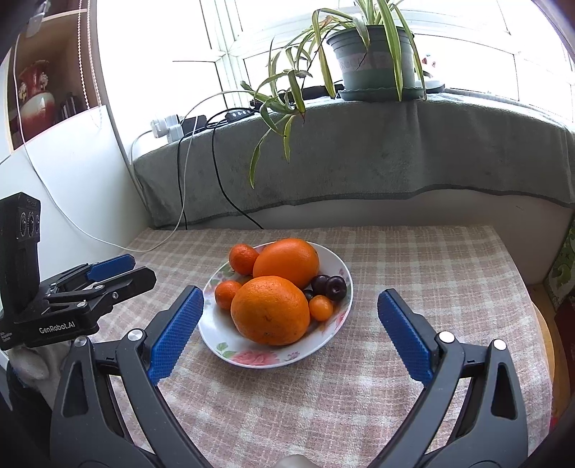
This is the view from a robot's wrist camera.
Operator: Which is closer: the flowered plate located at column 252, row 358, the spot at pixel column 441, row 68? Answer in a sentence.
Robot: That would be the flowered plate located at column 252, row 358.
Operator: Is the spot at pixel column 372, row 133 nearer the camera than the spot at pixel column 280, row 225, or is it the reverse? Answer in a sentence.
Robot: That would be the spot at pixel column 372, row 133.
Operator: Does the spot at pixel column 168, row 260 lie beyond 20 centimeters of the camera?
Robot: Yes
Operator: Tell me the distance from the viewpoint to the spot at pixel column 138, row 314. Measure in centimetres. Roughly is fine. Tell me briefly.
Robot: Roughly 28 centimeters from the viewpoint.
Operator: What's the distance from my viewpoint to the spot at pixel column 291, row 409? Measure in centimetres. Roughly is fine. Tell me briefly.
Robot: About 15 centimeters.
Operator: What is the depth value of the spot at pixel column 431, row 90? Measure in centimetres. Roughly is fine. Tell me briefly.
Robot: Depth: 31 centimeters.
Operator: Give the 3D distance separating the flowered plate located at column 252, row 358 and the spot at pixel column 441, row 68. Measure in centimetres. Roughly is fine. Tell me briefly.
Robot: 126 centimeters
